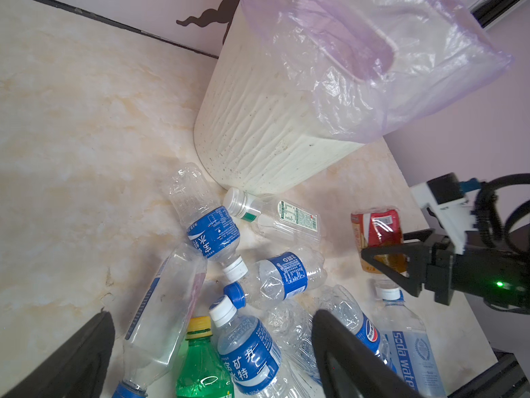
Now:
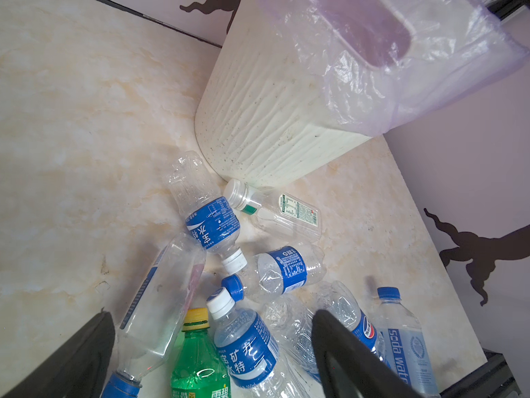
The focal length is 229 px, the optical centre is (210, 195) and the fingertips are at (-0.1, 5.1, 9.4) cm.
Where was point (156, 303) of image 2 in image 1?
[160, 313]
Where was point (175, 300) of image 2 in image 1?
[178, 309]
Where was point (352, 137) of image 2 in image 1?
[346, 144]
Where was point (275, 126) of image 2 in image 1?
[270, 136]
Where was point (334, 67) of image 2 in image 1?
[322, 82]
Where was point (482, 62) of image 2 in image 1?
[464, 72]
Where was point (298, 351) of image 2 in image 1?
[301, 357]
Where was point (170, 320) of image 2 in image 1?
[173, 329]
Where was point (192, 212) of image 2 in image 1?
[193, 222]
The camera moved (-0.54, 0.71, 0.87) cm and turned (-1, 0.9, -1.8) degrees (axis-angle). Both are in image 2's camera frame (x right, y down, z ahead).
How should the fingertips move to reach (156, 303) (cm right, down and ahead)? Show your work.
Same point in image 1: (160, 313)
Lens distortion: small
With the camera's turn undone = (160, 313) rotated by (1, -0.9, 1.8) degrees = (153, 307)
Parallax in y = 307 - 303 = 4 px, too small to triangulate
Estimated depth ~ 23.7 cm
Right of the camera ~ -5.6 cm
Down from the camera ~ 10.5 cm
Offset = (right, down, depth) - fingertips = (-5.6, 10.5, 23.7) - (-0.1, 5.1, 9.4) = (-5.5, 5.4, 14.3) cm
Between the fingers? no
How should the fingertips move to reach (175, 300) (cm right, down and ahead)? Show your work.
Same point in image 1: (178, 309)
Lens distortion: small
With the camera's turn undone = (178, 309) rotated by (1, -0.9, 1.8) degrees = (171, 303)
Parallax in x = 171 - 175 = -4 px, too small to triangulate
Estimated depth ~ 24.6 cm
Right of the camera ~ -3.8 cm
Down from the camera ~ 10.5 cm
Offset = (right, down, depth) - fingertips = (-3.8, 10.5, 24.6) - (-0.1, 5.1, 9.4) = (-3.7, 5.4, 15.2) cm
Between the fingers? no
